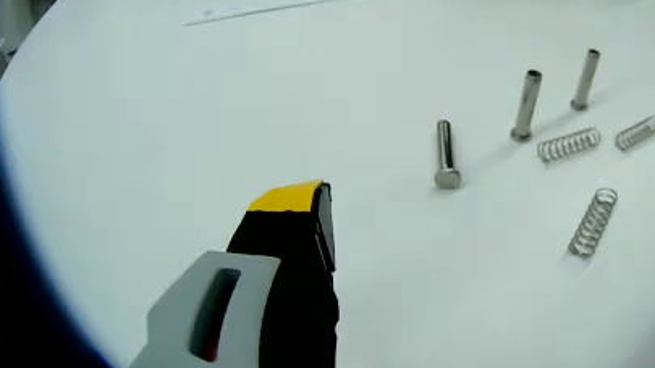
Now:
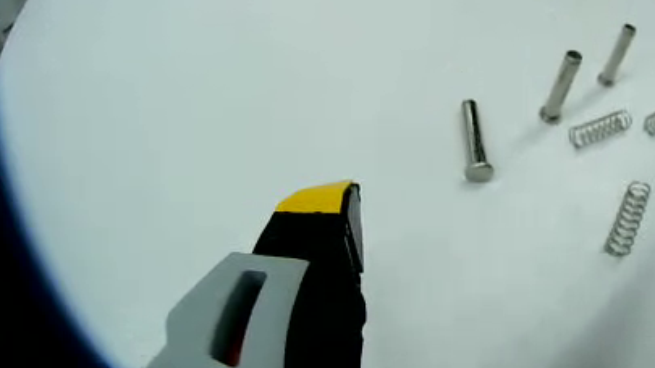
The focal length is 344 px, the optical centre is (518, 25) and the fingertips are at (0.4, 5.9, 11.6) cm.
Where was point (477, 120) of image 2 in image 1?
[450, 137]
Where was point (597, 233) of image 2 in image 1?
[563, 236]
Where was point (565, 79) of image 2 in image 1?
[530, 98]
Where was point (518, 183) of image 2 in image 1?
[487, 193]
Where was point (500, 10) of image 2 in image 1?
[479, 49]
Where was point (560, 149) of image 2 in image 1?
[529, 163]
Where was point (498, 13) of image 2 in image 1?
[477, 52]
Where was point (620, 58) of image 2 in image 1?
[589, 83]
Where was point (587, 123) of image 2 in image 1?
[556, 139]
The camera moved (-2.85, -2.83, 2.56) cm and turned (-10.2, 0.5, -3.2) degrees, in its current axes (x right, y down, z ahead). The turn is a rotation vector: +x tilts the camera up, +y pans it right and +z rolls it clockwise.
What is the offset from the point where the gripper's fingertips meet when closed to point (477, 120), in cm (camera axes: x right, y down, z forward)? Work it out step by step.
In image 1: (450, 137)
Lens distortion: small
Without the rotation = (450, 137) rotated by (10.2, -0.5, 3.2) degrees = (445, 69)
Disparity in y = 69 − 120 = -51 px
Pixels from centre = 69 − 25 = 44 px
Depth = (focal length × move down − pixels from centre × move ahead) / disparity = (344 × (-2.83) − 44 × 2.56) / (-51) = (-973.52 − 112.64) / (-51) = -1086.16 / (-51) = 21.3 cm
Right of the camera ≈ -2.7 cm
Down from the camera ≈ 6.1 cm
From the fingertips = (right, down, depth) − fingertips = (-2.7, 6.1, 21.3) − (0.4, 5.9, 11.6) = (-3.1, 0.2, 9.7) cm
Between the fingers? no
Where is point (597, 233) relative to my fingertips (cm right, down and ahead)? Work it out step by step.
In image 1: (563, 236)
Lens distortion: large, but it has little effect on this depth
Without the rotation = (563, 236) rotated by (10.2, -0.5, 3.2) degrees = (547, 161)
Disparity in y = 161 − 233 = -72 px
Pixels from centre = 161 − 25 = 136 px
Depth = (focal length × move down − pixels from centre × move ahead) / disparity = (344 × (-2.83) − 136 × 2.56) / (-72) = (-973.52 − 348.16) / (-72) = -1321.68 / (-72) = 18.4 cm
Right of the camera ≈ 4.9 cm
Down from the camera ≈ 13.1 cm
From the fingertips = (right, down, depth) − fingertips = (4.9, 13.1, 18.4) − (0.4, 5.9, 11.6) = (4.5, 7.2, 6.8) cm
Between the fingers? no
